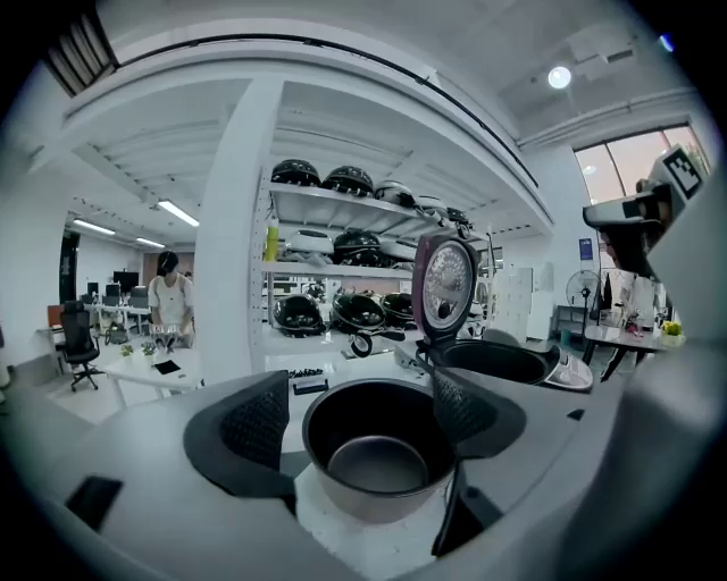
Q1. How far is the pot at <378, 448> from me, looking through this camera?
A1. approx. 28.5 centimeters

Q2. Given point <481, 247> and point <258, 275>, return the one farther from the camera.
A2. point <481, 247>

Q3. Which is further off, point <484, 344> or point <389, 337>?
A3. point <389, 337>

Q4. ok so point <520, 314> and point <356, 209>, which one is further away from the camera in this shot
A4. point <520, 314>

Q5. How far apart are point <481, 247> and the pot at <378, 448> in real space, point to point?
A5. approx. 618.9 centimeters

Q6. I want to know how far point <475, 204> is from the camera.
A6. approx. 274.5 centimeters

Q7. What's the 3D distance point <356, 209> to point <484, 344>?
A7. approx. 101.8 centimeters

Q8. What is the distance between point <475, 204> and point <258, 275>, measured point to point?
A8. approx. 367.4 centimeters

